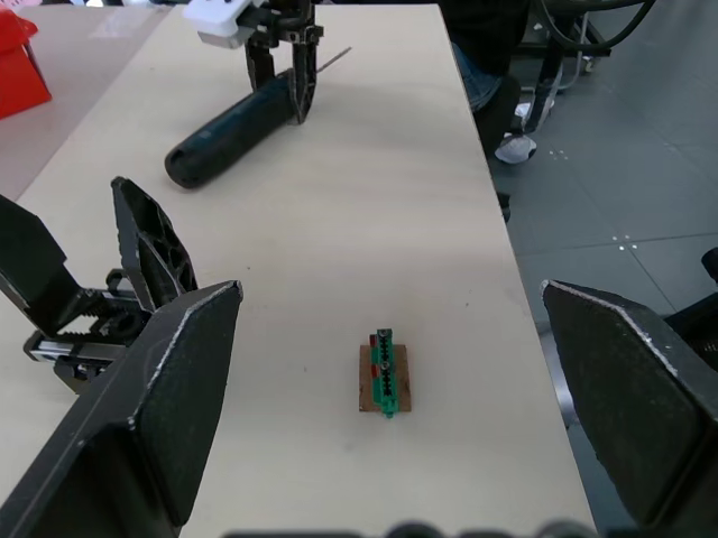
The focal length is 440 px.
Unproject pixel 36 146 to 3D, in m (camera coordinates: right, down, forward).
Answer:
(-0.302, -0.113, 0.412)

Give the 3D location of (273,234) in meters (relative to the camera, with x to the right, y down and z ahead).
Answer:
(-0.063, -0.023, 0.328)

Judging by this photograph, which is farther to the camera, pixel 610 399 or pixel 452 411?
pixel 452 411

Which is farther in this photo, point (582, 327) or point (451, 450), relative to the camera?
point (451, 450)

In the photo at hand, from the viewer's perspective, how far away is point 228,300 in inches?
3.63

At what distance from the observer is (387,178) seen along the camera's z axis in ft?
1.209

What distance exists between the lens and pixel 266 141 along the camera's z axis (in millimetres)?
404

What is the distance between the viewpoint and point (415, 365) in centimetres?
25.4

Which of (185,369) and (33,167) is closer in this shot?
(185,369)

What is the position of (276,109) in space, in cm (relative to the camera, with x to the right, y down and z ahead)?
(-7.2, -14.0, 39.4)

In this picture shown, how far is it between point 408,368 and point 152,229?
0.510ft

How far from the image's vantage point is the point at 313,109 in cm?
43.8

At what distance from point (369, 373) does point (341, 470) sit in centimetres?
5.3

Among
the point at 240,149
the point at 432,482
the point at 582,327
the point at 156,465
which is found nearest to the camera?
the point at 156,465

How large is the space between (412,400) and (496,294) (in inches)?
3.68

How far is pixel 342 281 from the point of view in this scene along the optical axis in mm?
297

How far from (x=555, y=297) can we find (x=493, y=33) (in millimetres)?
958

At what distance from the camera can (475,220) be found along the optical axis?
0.333 m

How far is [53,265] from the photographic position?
0.617 feet

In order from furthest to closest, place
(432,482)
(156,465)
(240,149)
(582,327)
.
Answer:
(240,149), (432,482), (582,327), (156,465)

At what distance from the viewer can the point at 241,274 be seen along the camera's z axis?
0.304 m

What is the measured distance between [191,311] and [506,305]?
0.785 ft

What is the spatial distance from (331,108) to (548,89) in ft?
2.659
